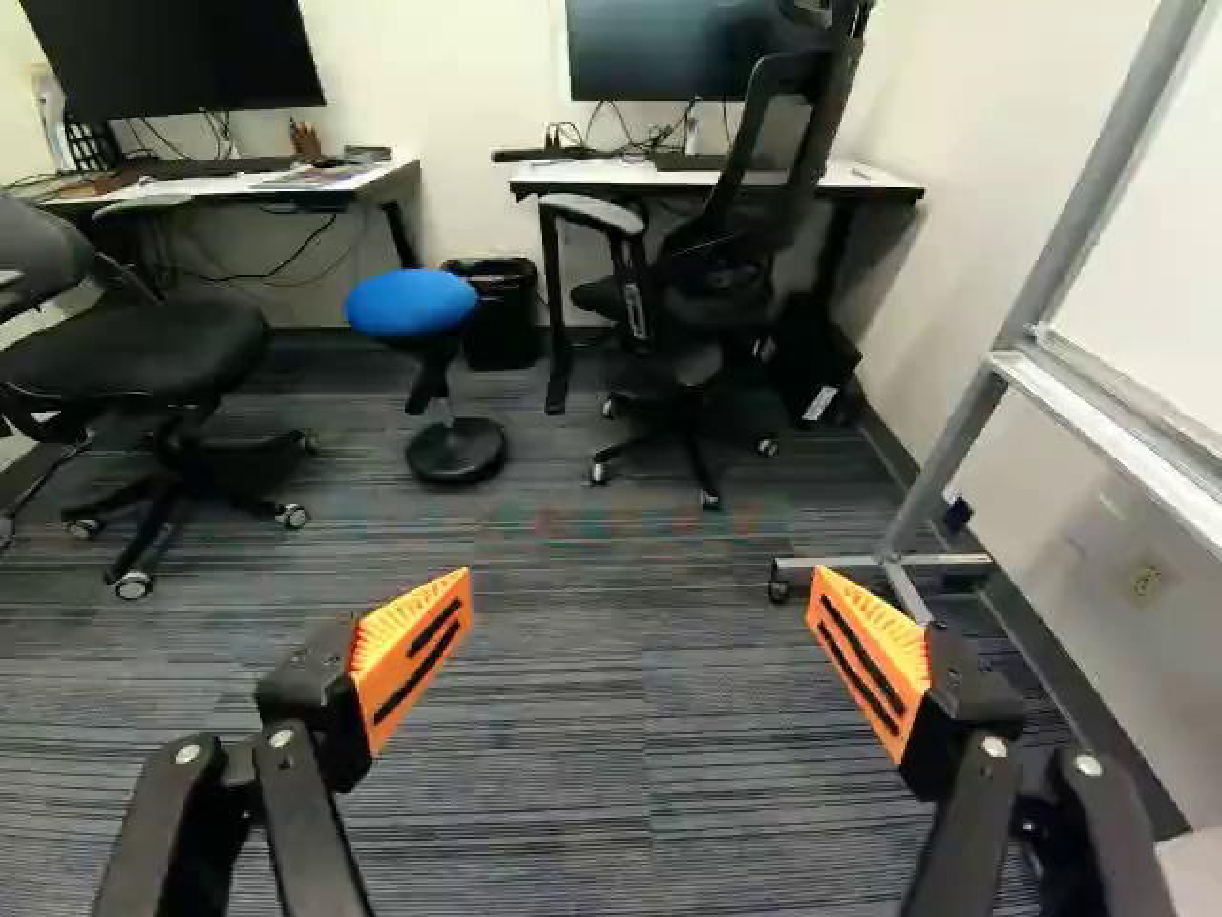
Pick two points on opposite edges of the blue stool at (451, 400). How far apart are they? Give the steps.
Physical size ≈ 60.9 cm
Edges: (398, 271), (483, 477)
Apparent size = √((483 - 398)² + (477 - 271)²) = 223 px
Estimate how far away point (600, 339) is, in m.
2.178
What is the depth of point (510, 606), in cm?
113.0
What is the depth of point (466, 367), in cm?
204.6
